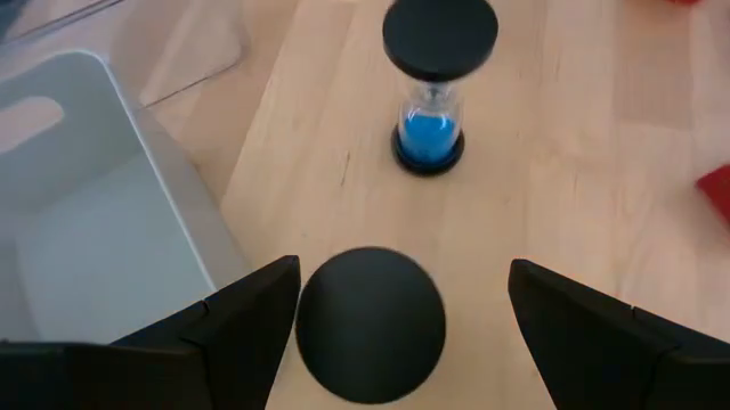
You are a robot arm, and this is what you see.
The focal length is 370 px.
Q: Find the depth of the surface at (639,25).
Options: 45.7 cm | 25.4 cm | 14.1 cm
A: 25.4 cm
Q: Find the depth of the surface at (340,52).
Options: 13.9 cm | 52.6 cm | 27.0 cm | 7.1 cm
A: 27.0 cm
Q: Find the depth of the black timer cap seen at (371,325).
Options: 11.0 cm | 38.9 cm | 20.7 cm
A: 11.0 cm
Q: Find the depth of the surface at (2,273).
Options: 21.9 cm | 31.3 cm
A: 21.9 cm
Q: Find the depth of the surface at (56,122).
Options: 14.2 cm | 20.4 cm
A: 20.4 cm
